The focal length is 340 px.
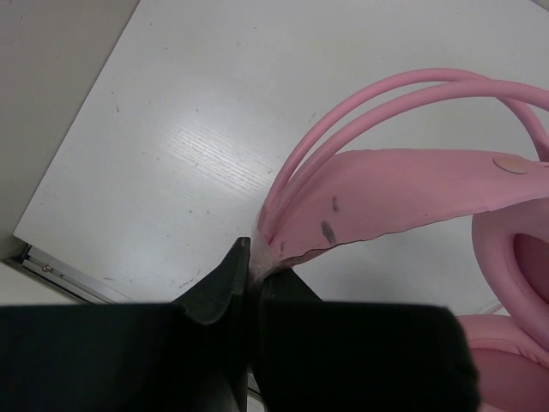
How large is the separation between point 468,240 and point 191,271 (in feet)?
1.414

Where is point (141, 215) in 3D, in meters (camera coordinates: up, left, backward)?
(-0.010, 0.198, -0.502)

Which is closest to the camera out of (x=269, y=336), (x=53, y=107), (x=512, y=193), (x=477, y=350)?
(x=269, y=336)

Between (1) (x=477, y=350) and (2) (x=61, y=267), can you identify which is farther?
(2) (x=61, y=267)

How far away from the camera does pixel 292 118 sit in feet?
1.656

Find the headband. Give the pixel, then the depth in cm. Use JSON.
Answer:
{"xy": [360, 193], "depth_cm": 11.1}

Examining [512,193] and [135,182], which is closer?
[512,193]

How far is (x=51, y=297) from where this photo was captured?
0.495m

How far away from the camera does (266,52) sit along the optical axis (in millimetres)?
499

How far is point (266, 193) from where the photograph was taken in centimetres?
50.8

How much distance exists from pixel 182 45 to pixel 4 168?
0.944 feet

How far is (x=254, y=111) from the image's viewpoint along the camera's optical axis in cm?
50.2

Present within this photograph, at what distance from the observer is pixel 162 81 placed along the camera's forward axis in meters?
0.495

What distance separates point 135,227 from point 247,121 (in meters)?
0.229

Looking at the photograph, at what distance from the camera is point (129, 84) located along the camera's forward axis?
1.617ft

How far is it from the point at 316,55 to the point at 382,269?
339 mm

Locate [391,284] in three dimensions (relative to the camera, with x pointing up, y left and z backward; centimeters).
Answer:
(-11.7, -18.1, -52.0)

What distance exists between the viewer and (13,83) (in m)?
0.369
